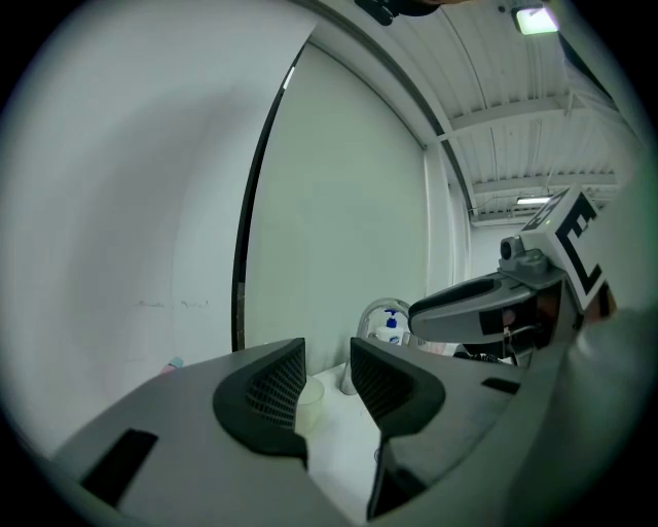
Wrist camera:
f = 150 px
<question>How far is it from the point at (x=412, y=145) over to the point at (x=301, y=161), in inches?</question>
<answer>about 59.7 inches</answer>
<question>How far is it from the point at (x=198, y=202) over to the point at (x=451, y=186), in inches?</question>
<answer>about 125.3 inches</answer>
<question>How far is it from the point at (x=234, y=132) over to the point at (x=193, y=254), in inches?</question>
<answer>about 9.7 inches</answer>
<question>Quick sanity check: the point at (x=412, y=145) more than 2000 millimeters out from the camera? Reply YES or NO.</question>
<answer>NO</answer>
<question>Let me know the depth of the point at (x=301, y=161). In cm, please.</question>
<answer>about 50.4 centimeters</answer>
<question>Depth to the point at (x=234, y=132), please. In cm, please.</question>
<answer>about 22.3 centimeters</answer>
